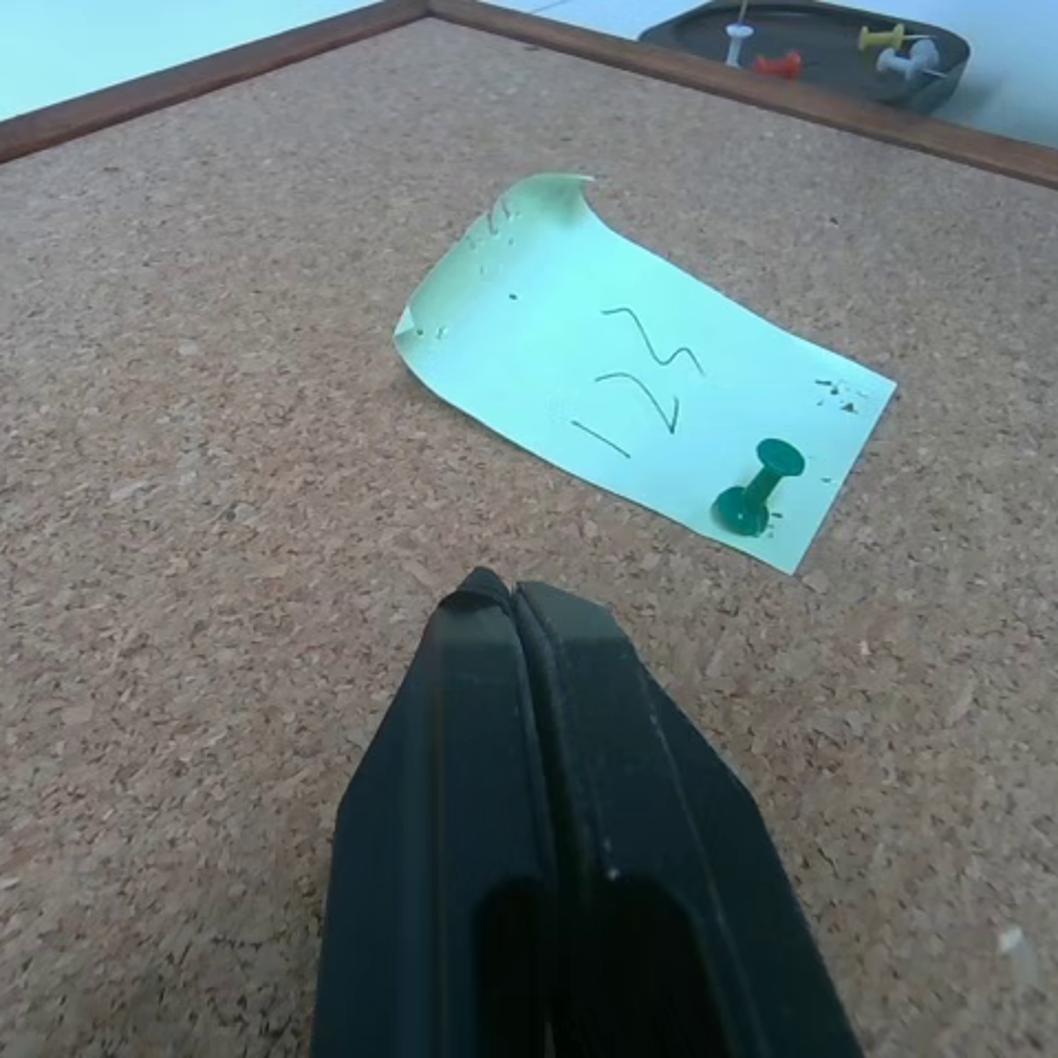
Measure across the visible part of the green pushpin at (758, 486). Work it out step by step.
Actual size ≈ 1.5 cm
Edges: (731, 530), (786, 443)
Size in pixels = √((786 - 731)² + (530 - 443)²) = 103 px
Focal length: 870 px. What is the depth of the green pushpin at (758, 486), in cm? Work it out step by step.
Depth = focal length · actual size / size in pixels = 870 · 1.5 / 103 = 12.7 cm
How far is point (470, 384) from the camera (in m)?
0.141
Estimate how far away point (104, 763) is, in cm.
9.6
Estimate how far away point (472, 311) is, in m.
0.146
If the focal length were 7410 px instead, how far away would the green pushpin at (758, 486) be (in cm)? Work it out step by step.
Depth = focal length · actual size / size in pixels = 7410 · 1.5 / 103 = 107.9 cm
